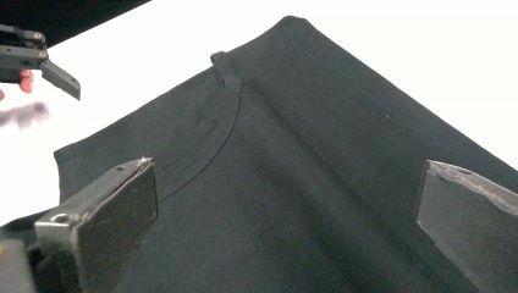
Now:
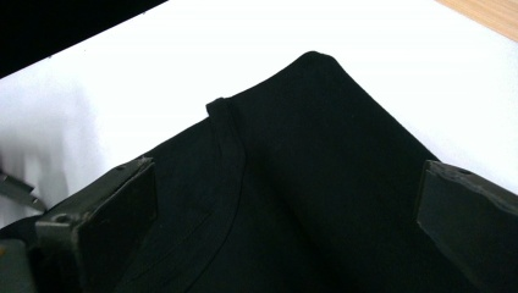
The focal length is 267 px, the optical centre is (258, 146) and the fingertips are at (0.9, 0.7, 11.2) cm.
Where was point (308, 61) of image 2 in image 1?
[287, 22]
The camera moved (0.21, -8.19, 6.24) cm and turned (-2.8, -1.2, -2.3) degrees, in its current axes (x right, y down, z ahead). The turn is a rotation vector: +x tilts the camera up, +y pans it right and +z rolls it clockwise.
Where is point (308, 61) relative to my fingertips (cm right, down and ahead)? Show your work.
Match in image 1: (287, 22)
Lens distortion: small
Without the rotation = (287, 22) rotated by (2.8, 1.2, 2.3) degrees = (299, 7)
Disparity in y = 7 − 61 = -54 px
Pixels from centre = 7 − 146 = -139 px
Depth = (focal length × move down − pixels from centre × move ahead) ÷ disparity = (267 × (-8.19) − (-139) × 6.24) ÷ (-54) = (-2186.73 − (-867.36)) ÷ (-54) = -1319.37 ÷ (-54) = 24.4 cm
Right of the camera = (x − centre x) × depth ÷ focal length = (308 − 258) × 24.4 ÷ 267 = 4.6 cm
Down from the camera = (y − centre y) × depth ÷ focal length = (61 − 146) × 24.4 ÷ 267 = -7.8 cm
Offset = (right, down, depth) − fingertips = (4.6, -7.8, 24.4) − (0.9, 0.7, 11.2) = (3.7, -8.5, 13.2) cm
Would closing now pinch that exact spot? no
